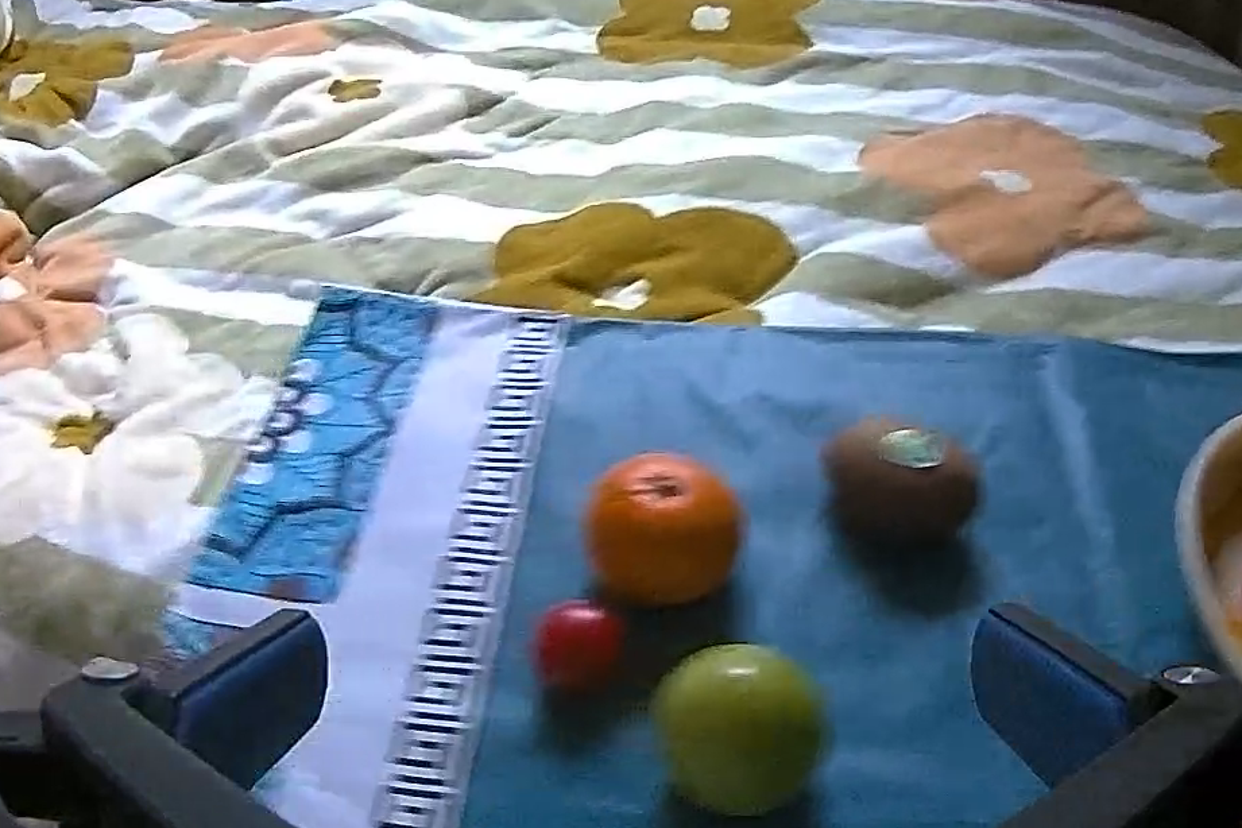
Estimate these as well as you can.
The side of the image the bowl @ 1206,534 must move toward to reach the blue cloth @ 936,804 is the left.
Since the blue cloth @ 936,804 won't move, the tomato @ 579,645 must go to the right in the image to meet it.
